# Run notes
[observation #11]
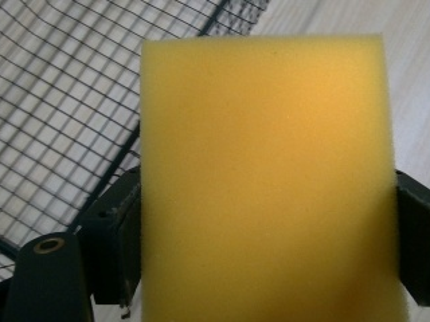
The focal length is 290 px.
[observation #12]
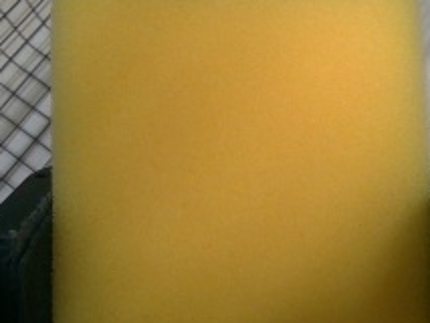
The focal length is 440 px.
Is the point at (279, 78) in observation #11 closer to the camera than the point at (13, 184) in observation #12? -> Yep
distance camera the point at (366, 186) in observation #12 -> Roughly 77 mm
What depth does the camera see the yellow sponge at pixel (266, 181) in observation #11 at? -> Roughly 74 mm
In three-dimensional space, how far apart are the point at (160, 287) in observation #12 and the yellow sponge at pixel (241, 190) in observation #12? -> Roughly 21 mm
